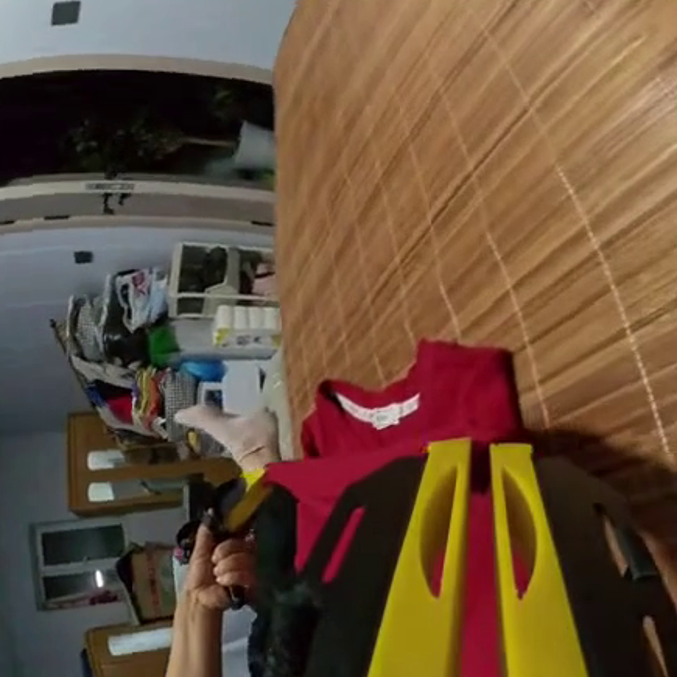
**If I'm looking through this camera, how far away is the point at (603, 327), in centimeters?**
15.5 cm

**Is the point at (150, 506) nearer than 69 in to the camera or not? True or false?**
False

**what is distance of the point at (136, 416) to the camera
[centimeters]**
234.1 cm

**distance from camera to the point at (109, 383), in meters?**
2.717 m

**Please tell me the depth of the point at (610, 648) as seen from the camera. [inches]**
1.8 in

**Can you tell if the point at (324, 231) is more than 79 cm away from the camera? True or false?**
False

